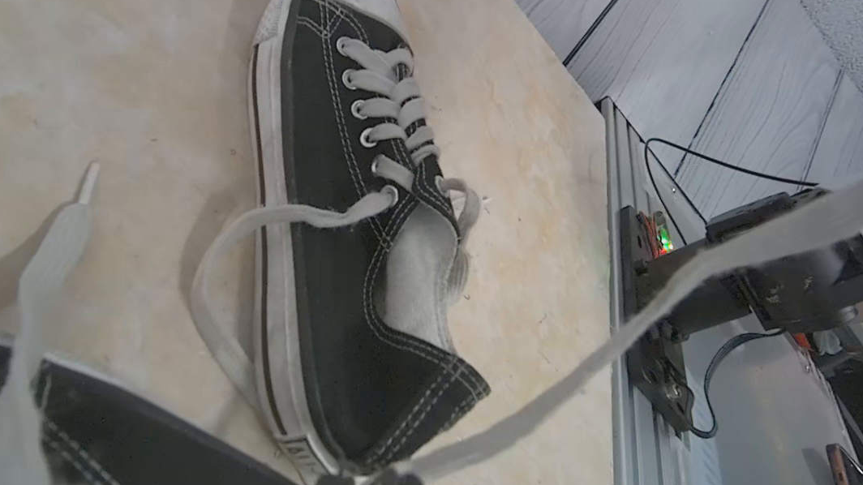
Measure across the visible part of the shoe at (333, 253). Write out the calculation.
Physical span ≈ 16.7 cm
Edge pixels: (252, 56), (415, 450)
Span in the image = √((415 - 252)² + (450 - 56)²) = 426 px
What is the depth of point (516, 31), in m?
0.560
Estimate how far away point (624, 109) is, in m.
0.692
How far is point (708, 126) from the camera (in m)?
0.675
